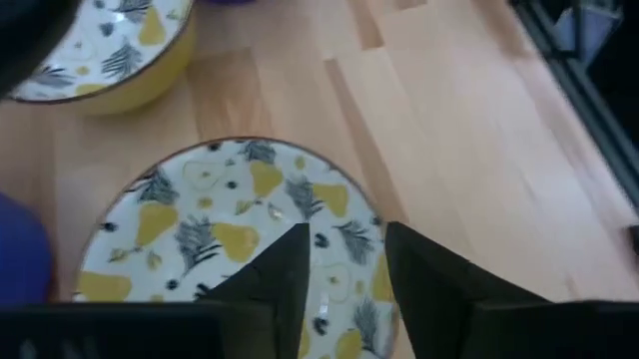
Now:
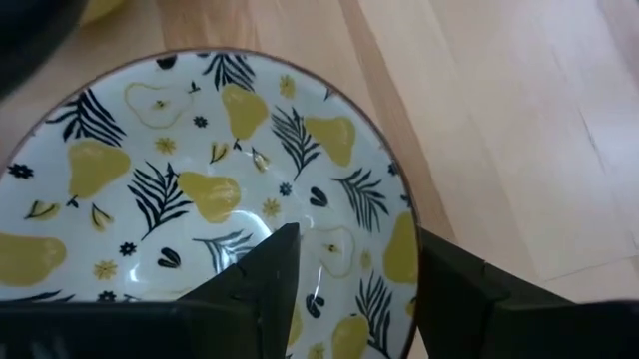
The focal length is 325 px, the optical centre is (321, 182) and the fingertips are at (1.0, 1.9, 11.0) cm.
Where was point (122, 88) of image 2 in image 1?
[181, 165]
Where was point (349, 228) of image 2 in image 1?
[345, 263]
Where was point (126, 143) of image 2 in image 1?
[177, 202]
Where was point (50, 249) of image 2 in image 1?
[121, 285]
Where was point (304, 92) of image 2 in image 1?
[311, 166]
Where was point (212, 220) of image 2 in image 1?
[236, 260]
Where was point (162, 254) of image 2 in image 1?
[197, 289]
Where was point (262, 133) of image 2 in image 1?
[277, 192]
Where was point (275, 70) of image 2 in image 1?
[290, 151]
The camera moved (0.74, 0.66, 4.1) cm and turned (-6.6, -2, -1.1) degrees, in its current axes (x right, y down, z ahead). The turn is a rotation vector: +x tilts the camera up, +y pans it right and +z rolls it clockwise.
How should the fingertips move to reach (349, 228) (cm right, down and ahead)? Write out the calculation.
In image 1: (345, 263)
Lens distortion: small
Without the rotation = (345, 263) rotated by (6.6, 2, 1.1) degrees = (355, 225)
Parallax in x = 355 - 349 = 6 px, too small to triangulate
Depth by eye ≈ 11.3 cm
Right of the camera = (x - centre x) * depth / focal length = (349 - 321) * 11.3 / 325 = 1.0 cm
Down from the camera = (y - centre y) * depth / focal length = (228 - 182) * 11.3 / 325 = 1.6 cm
Offset = (right, down, depth) - fingertips = (1.0, 1.6, 11.3) - (1.0, 1.9, 11.0) = (0.0, -0.3, 0.3) cm
Between the fingers? yes
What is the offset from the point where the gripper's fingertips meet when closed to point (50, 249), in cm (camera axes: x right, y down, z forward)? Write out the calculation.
In image 1: (121, 285)
Lens distortion: small
Without the rotation = (121, 285) rotated by (6.6, 2, 1.1) degrees = (140, 240)
Parallax in x = 140 - 50 = 90 px
Pixels from centre = 140 - 321 = -181 px
Depth = (focal length * move right - pixels from centre * move ahead) / parallax = (325 * 0.74 - (-181) * 4.1) / 90 = (240.5 - (-742.1)) / 90 = 982.6 / 90 = 10.9 cm
Right of the camera ≈ -9.3 cm
Down from the camera ≈ 2.3 cm
Offset = (right, down, depth) - fingertips = (-9.3, 2.3, 10.9) - (1.0, 1.9, 11.0) = (-10.3, 0.4, -0.1) cm
Between the fingers? no
